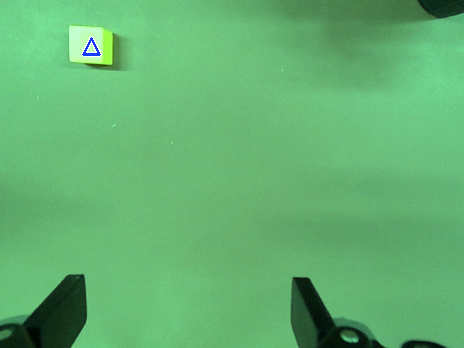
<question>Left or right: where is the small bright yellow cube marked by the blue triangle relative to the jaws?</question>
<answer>left</answer>
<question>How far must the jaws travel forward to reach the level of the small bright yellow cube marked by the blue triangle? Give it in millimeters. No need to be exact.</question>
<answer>363 millimetres</answer>
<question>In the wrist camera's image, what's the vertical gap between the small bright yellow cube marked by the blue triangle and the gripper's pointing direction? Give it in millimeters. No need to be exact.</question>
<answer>up by 180 millimetres</answer>
